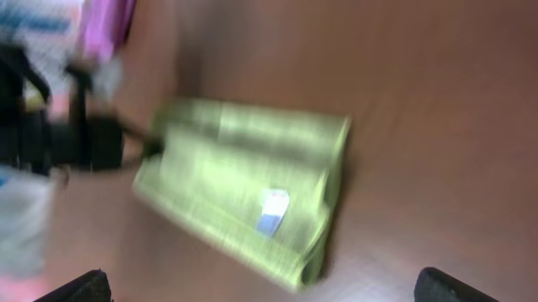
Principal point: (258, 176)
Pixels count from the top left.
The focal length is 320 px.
- What is the position of the tag relative to the gripper's fingertip point, as x, y, z in cm with camera axes x right, y up, z forward?
= [1.6, 1.8, 16.1]
